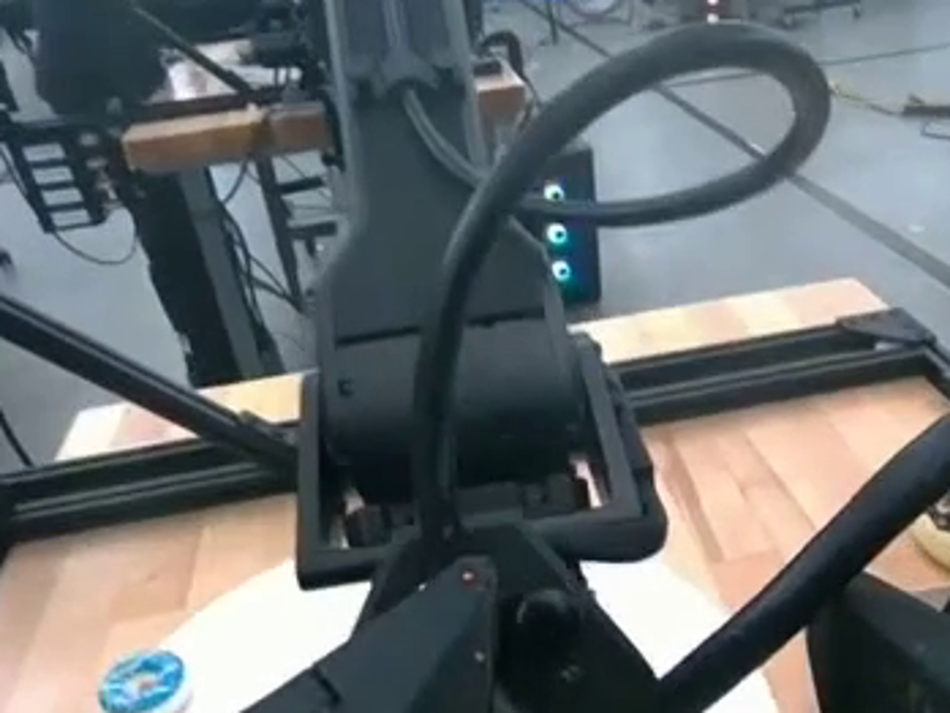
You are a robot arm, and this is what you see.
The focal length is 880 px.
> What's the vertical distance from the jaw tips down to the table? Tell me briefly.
I'd estimate 30.1 cm.
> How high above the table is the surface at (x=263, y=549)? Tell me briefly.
It's 0.0 cm up.
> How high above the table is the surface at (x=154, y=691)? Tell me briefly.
Its height is 2.0 cm.
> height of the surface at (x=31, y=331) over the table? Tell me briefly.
Its height is 15.6 cm.
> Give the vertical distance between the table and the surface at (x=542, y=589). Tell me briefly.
Its height is 28.1 cm.
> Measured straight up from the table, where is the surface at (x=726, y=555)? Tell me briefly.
It's 0.0 cm up.
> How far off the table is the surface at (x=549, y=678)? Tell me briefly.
It's 27.2 cm up.
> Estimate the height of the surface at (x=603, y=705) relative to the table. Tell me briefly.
Its height is 26.9 cm.
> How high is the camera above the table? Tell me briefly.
It's 38.1 cm up.
